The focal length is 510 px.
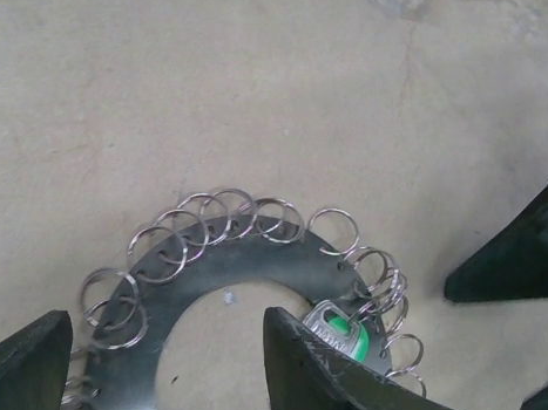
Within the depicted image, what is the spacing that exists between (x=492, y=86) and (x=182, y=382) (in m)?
0.247

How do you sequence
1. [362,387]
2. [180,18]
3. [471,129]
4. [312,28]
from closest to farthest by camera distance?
[362,387] → [180,18] → [312,28] → [471,129]

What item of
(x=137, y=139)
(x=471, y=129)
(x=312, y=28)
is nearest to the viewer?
(x=137, y=139)

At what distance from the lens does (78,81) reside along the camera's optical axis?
19.0cm

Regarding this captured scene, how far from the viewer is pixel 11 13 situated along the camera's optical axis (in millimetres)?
181

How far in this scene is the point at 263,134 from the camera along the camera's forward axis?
230 mm

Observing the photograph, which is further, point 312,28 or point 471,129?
point 471,129

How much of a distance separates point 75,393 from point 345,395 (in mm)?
123

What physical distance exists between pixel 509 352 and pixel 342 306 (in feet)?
0.375

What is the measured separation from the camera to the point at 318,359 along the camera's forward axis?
0.334 feet

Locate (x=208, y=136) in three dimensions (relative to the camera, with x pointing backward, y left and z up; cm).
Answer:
(-21.5, 2.9, 2.9)

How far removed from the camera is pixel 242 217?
21.7cm

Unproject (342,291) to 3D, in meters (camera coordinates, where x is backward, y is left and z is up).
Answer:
(-0.236, -0.030, -0.040)

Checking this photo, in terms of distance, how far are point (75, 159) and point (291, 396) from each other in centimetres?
12.5

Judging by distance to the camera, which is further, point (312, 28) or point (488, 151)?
point (488, 151)

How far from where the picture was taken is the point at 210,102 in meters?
0.219

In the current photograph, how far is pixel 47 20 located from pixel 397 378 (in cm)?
22.0

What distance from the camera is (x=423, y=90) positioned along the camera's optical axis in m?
0.288

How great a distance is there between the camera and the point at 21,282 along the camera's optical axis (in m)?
0.166

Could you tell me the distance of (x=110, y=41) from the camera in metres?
0.200

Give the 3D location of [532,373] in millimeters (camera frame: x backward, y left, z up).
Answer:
(-294, -139, -92)

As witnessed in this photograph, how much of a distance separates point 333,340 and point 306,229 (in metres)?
0.051
